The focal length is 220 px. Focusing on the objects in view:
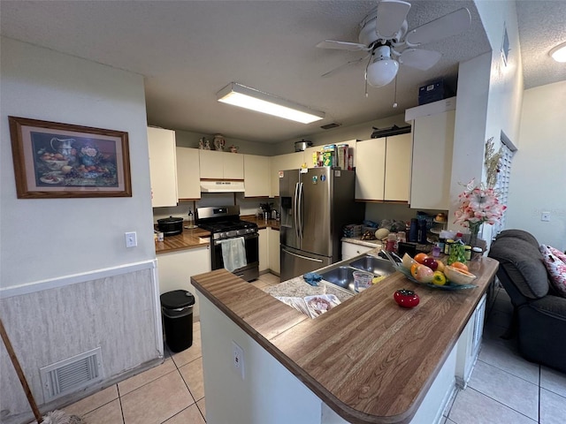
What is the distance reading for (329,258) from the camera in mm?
2814

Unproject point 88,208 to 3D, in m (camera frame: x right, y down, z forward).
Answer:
(-1.41, -0.03, 1.61)

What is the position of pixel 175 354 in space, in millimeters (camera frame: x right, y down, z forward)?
(-1018, 1353, 2107)

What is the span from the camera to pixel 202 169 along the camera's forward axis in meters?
3.30

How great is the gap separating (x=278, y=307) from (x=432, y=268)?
2.92 ft

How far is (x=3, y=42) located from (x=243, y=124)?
84.3 inches

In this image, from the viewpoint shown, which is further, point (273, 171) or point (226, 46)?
point (273, 171)

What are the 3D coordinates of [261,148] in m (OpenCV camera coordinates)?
(-0.43, -1.26, 4.42)

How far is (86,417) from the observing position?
152cm

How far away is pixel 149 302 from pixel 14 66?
1.81 metres

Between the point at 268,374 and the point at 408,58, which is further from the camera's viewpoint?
the point at 408,58

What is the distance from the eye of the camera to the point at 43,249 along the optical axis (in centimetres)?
148

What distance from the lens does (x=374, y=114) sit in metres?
2.80

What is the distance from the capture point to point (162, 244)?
2502 millimetres

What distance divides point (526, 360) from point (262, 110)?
3340 mm

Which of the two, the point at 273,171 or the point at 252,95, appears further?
the point at 273,171

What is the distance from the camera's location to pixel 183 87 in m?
1.96

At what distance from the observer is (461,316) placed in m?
0.89

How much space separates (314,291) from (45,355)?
6.19 feet

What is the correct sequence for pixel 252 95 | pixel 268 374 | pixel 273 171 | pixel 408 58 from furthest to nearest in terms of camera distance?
pixel 273 171 → pixel 252 95 → pixel 408 58 → pixel 268 374

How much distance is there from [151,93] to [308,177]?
6.22 ft

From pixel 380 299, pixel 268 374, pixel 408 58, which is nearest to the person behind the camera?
pixel 268 374

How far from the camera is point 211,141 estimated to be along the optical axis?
368 centimetres
